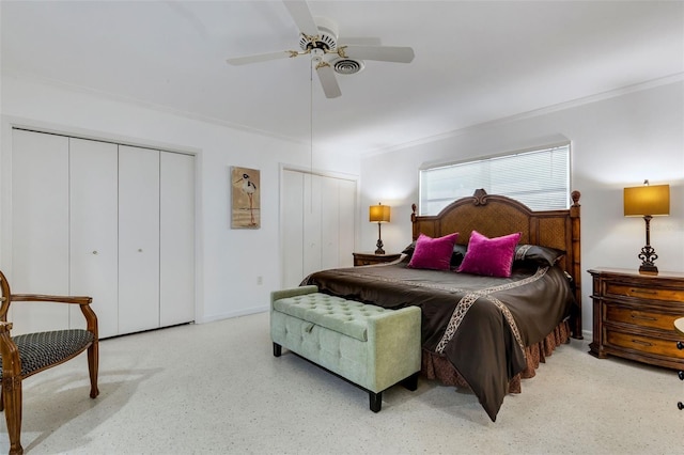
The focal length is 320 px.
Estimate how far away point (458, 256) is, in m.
3.69
